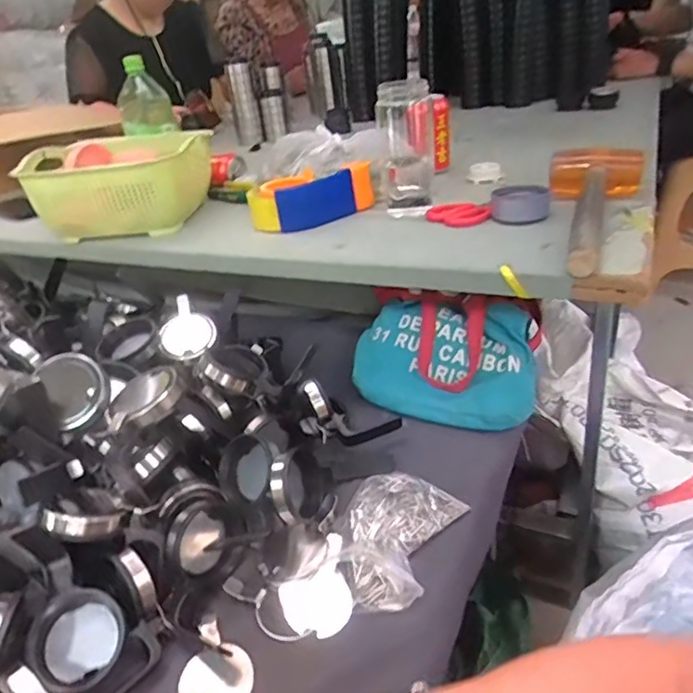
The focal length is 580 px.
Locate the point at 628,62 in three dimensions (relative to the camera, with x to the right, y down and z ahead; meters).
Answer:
(0.741, -0.746, 1.520)

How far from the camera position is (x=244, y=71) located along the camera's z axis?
124.9 cm

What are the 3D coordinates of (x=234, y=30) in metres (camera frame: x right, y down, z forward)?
(-0.364, -1.029, 1.883)

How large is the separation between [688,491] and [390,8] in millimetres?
1118

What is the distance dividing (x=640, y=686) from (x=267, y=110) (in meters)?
1.272

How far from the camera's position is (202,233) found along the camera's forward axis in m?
0.800

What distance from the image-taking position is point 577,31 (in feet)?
4.082

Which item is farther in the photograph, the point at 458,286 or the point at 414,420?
the point at 414,420

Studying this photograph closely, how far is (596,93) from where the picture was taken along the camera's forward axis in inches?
47.26

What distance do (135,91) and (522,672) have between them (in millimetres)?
996

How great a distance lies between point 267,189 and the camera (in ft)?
2.493

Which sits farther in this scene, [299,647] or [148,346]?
[148,346]

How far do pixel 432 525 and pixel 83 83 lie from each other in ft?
4.961

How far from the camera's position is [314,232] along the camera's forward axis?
0.726m

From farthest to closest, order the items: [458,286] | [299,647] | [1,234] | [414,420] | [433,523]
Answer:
[1,234] → [414,420] → [458,286] → [433,523] → [299,647]

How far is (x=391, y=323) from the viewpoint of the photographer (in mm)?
731

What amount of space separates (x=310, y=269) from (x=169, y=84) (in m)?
1.194

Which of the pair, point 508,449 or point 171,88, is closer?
point 508,449

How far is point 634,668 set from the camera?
0.320 meters

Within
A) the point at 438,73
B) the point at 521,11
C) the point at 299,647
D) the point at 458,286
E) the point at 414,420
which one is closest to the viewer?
the point at 299,647

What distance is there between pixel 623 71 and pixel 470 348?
51.13 inches

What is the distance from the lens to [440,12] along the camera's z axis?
4.478 feet

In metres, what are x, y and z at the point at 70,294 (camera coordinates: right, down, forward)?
(-0.535, -0.102, 1.121)
